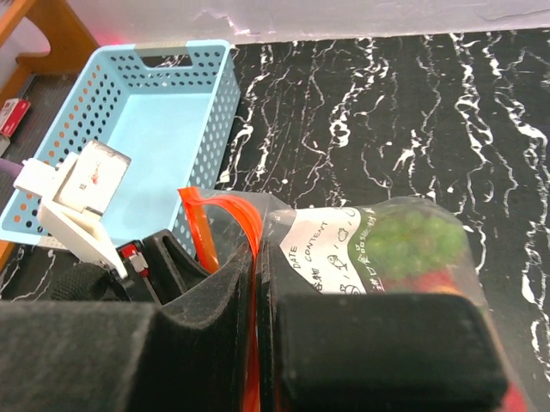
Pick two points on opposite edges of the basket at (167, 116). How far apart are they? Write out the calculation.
True size ≈ 21.7 cm
Edges: (61, 107), (221, 160)
Size in pixels = √((221 − 61)² + (160 − 107)²) = 169 px
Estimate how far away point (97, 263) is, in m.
0.184
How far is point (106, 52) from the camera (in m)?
0.469
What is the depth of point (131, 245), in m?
0.180
